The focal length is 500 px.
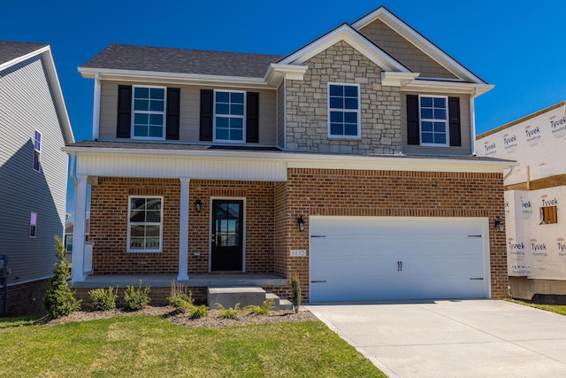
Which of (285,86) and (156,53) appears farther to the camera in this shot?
(156,53)

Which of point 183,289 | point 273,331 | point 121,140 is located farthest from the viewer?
point 121,140

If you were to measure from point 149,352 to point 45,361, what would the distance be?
4.46 ft

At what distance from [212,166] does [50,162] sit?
36.9 feet

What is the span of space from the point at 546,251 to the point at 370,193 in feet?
28.1

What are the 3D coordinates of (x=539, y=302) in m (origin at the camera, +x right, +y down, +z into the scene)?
(9.08, 4.02, 17.75)

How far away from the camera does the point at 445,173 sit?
13.1 meters

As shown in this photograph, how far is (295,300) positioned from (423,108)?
7759 millimetres

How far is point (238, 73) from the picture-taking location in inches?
579

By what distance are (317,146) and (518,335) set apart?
676 centimetres

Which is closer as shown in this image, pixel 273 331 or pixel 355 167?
pixel 273 331

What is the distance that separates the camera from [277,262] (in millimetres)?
13641

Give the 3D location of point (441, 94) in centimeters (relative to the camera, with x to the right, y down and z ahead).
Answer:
(481, -287, 1517)

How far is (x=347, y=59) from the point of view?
1377cm

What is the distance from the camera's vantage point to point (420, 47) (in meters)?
15.6

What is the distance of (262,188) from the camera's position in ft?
47.4

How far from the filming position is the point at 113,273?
44.3 feet

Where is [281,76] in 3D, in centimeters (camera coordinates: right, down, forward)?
(-4, -308, 1370)

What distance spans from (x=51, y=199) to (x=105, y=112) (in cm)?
847

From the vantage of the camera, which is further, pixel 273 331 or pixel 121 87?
pixel 121 87

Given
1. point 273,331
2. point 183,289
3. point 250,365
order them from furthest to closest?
point 183,289
point 273,331
point 250,365

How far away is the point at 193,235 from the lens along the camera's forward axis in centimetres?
1388

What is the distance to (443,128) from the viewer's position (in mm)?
15047
